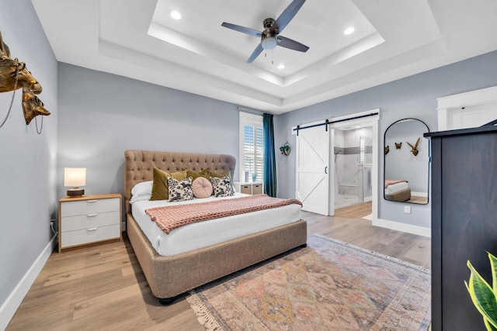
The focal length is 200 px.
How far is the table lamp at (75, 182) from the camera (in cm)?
266.6
